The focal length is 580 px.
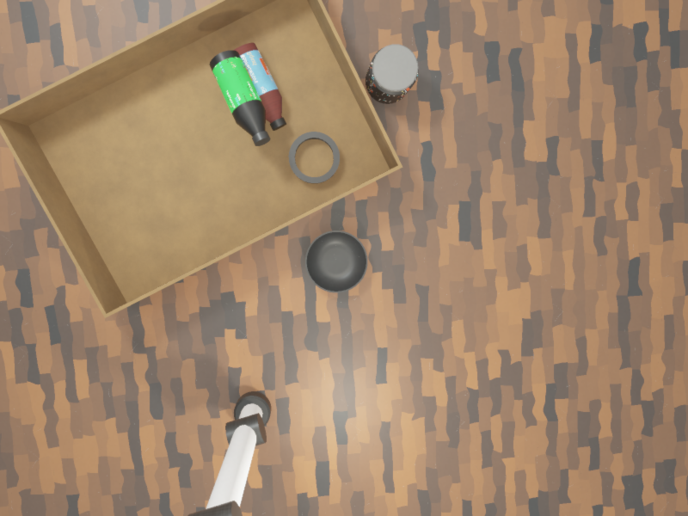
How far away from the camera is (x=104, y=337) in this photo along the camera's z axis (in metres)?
1.17

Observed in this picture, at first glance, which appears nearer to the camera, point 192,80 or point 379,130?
point 379,130

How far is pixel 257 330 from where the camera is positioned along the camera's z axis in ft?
3.88

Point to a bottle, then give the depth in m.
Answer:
[263, 84], 1.080 m

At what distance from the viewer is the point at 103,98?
112.4cm

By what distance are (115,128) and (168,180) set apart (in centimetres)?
14.0

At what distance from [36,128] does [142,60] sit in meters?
0.25

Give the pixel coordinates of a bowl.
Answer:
(336,261)

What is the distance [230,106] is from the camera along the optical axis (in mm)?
1031

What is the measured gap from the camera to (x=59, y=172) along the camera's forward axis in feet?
3.71

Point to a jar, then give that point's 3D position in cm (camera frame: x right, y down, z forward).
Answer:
[391, 74], at (8.4, -32.5, 103.1)

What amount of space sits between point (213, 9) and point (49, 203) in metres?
0.45

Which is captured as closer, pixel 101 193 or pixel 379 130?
pixel 379 130

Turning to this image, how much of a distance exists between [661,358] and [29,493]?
134.1 centimetres

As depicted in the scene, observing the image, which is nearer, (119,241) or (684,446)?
(119,241)

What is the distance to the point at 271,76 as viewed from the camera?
3.619 ft

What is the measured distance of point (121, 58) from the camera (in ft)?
3.37

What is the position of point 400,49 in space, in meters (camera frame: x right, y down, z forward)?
(0.099, -0.368, 1.028)

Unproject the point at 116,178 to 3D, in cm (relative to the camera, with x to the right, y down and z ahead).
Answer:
(-44.4, -15.5, 113.9)

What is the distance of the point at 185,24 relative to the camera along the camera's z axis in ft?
3.36
